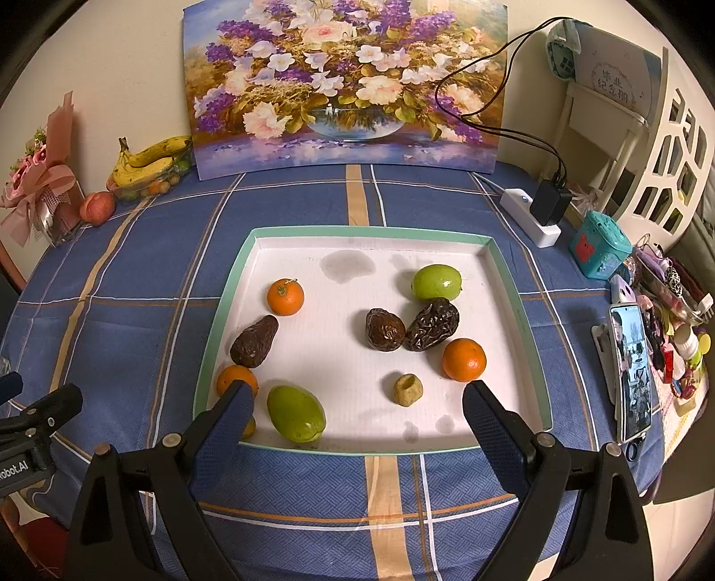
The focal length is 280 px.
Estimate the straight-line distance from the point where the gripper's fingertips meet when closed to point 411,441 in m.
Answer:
0.10

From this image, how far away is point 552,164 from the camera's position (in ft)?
1.52

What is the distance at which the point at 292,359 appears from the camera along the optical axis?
23.1cm

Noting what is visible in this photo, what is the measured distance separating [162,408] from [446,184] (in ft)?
1.63

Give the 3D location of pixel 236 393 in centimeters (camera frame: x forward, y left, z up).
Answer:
(9.2, 4.5, -3.2)

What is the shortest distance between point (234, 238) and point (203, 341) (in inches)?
5.77

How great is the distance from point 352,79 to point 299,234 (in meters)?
0.30

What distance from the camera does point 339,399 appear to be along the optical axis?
0.21 metres

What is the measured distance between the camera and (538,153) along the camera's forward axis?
46.6 centimetres

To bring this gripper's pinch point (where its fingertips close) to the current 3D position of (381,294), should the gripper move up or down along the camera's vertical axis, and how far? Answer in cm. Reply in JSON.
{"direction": "up", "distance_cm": 4.9}

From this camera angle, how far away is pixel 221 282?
0.28m

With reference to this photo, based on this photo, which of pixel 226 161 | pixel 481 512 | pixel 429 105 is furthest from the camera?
pixel 226 161

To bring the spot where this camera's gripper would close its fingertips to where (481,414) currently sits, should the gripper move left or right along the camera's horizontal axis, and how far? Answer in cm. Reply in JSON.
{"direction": "right", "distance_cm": 4.5}

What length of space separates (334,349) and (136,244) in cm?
37.0

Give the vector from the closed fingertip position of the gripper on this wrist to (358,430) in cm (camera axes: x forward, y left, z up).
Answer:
(6.8, 0.0, -6.0)

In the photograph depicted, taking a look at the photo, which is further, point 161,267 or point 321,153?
point 321,153

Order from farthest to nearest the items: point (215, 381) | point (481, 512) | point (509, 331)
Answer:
point (509, 331), point (215, 381), point (481, 512)

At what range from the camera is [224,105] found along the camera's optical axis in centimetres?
33.7

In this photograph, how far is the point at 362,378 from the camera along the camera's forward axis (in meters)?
0.22

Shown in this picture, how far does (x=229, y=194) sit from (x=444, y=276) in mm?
356

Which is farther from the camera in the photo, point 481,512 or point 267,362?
point 267,362

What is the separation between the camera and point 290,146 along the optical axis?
409 mm

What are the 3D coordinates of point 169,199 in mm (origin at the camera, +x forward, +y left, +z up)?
(396, 349, 201)

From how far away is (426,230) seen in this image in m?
0.29

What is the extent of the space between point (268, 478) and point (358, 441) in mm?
77

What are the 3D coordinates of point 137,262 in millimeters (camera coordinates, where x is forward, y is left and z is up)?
(302, 318, 65)

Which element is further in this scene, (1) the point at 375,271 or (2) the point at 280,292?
(1) the point at 375,271
